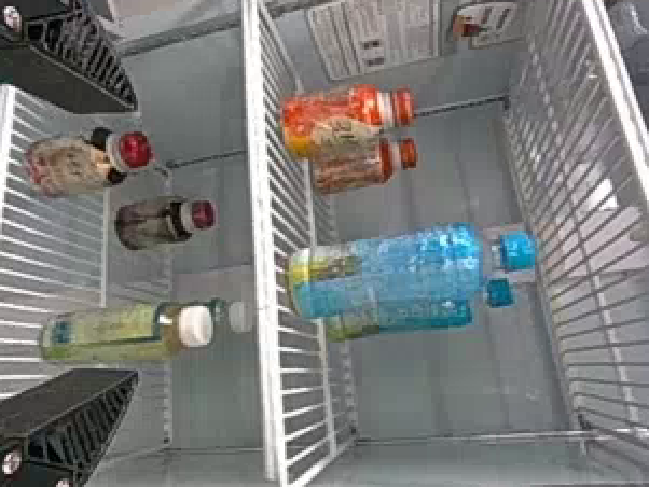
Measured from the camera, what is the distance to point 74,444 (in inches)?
5.24

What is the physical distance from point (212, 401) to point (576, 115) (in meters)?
0.608

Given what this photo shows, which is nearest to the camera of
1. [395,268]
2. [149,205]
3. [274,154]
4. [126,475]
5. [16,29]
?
[16,29]

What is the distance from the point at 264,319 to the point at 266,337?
13 mm

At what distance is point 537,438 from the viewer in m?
0.573

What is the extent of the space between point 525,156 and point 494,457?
1.281 feet

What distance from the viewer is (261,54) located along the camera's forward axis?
454 mm

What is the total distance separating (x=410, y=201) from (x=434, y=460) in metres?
0.373

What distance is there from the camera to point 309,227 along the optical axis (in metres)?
0.540

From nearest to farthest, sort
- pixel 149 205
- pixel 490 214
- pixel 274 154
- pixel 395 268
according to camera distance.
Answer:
pixel 395 268, pixel 274 154, pixel 149 205, pixel 490 214

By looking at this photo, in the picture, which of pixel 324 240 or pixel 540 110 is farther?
pixel 324 240

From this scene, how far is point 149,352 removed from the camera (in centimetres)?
46.5

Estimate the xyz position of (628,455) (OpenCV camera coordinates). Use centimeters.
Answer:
(27.0, 18.9, 42.7)

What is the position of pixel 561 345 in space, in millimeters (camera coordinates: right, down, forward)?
(305, 132, 615)

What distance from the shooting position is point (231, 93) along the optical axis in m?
0.623

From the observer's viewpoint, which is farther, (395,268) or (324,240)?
(324,240)

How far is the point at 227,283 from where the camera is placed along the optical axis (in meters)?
0.742

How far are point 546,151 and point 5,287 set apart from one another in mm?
611

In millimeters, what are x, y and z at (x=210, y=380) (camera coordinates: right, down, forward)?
(-177, 212, 721)

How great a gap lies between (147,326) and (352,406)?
318 mm

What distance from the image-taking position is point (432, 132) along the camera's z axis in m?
0.729

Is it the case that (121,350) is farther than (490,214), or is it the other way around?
(490,214)

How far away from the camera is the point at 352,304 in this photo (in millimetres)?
404
